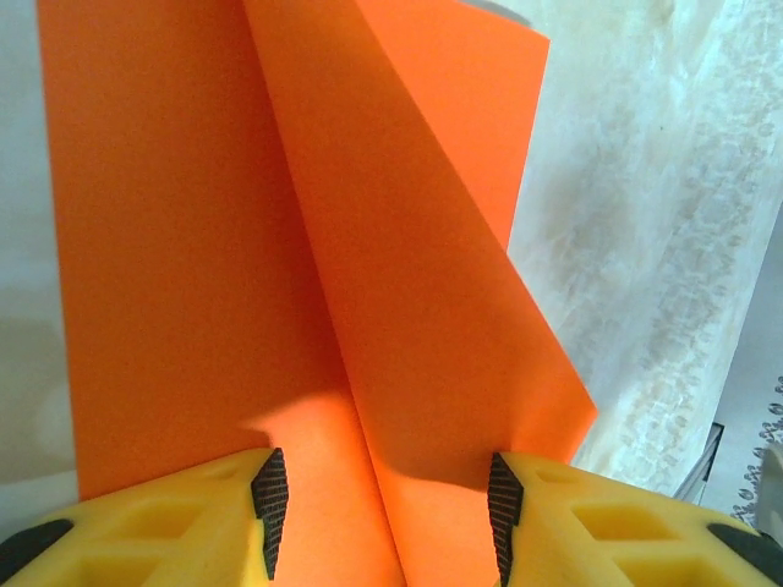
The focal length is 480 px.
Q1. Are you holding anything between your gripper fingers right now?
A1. No, my fingers are open with nothing gripped between them, though they are over the orange sheet.

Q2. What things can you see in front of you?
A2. Folded orange paper, a pale mottled surface, yellow gripper fingers

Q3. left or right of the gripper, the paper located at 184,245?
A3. left

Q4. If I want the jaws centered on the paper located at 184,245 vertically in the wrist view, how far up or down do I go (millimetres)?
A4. up 48

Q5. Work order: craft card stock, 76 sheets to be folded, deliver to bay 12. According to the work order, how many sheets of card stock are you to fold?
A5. 76 sheets

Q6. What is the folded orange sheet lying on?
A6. A pale, mottled surface

